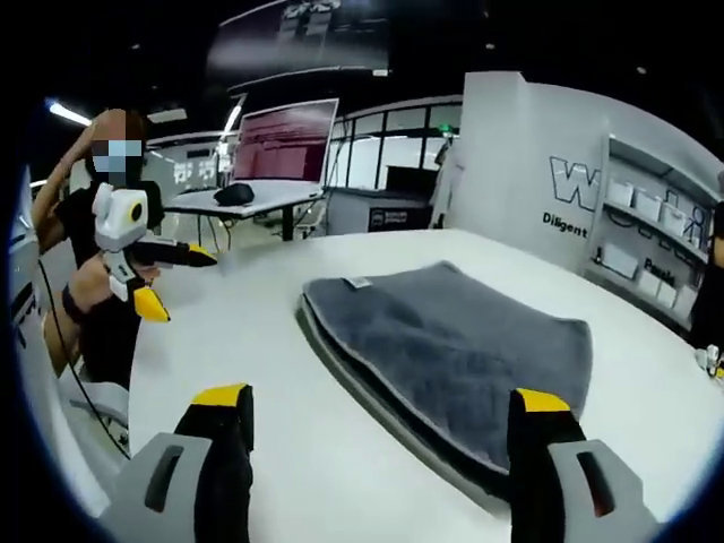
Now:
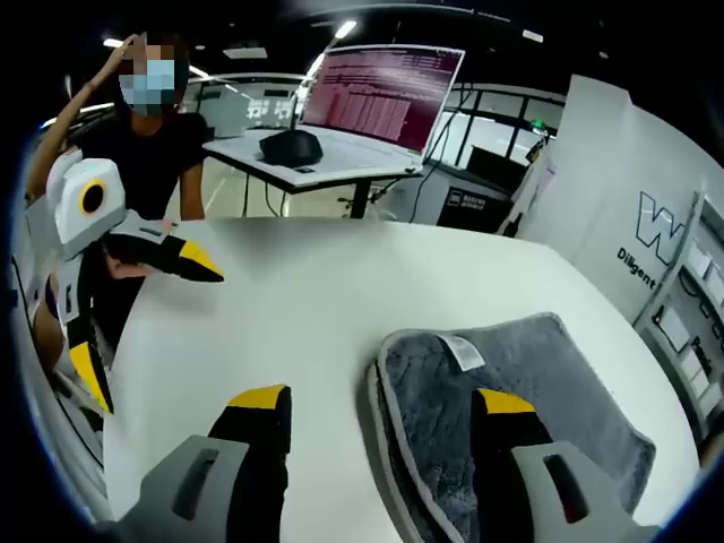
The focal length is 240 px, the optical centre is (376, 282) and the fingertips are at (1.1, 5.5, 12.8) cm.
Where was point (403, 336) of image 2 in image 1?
[316, 280]
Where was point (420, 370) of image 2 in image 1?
[330, 292]
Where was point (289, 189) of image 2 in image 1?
[239, 217]
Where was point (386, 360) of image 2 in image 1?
[308, 290]
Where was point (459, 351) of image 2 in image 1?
[355, 281]
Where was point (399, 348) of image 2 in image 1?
[315, 285]
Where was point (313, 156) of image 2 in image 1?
[249, 197]
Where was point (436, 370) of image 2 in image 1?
[341, 291]
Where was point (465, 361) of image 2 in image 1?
[358, 284]
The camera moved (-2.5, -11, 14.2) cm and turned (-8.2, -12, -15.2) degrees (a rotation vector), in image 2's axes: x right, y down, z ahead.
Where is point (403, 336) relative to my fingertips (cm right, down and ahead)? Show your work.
Same point in image 1: (316, 280)
Lens distortion: small
With the camera's turn undone = (316, 280) rotated by (8.2, 12, 15.2) degrees = (374, 237)
Shift in y = 237 - 336 = -99 px
Pixels from centre = 237 - 282 = -45 px
Depth = (focal length · move down - pixels from centre · move ahead) / shift = (240 · (-11) - (-45) · 14.2) / (-99) = (-2640 - (-639)) / (-99) = -2001 / (-99) = 20.2 cm
Right of the camera ≈ 2.4 cm
Down from the camera ≈ 4.7 cm
Offset = (right, down, depth) - fingertips = (2.4, 4.7, 20.2) - (1.1, 5.5, 12.8) = (1.3, -0.8, 7.4) cm
Would closing now pinch that exact spot? no
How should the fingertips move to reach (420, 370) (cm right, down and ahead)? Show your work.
Same point in image 1: (330, 292)
Lens distortion: small
With the camera's turn undone = (330, 292) rotated by (8.2, 12, 15.2) degrees = (384, 252)
Shift in y = 252 - 370 = -118 px
Pixels from centre = 252 - 282 = -30 px
Depth = (focal length · move down - pixels from centre · move ahead) / shift = (240 · (-11) - (-30) · 14.2) / (-118) = (-2640 - (-426)) / (-118) = -2214 / (-118) = 18.8 cm
Right of the camera ≈ 3.7 cm
Down from the camera ≈ 7.3 cm
Offset = (right, down, depth) - fingertips = (3.7, 7.3, 18.8) - (1.1, 5.5, 12.8) = (2.6, 1.8, 6.0) cm
Would closing now pinch that exact spot? no
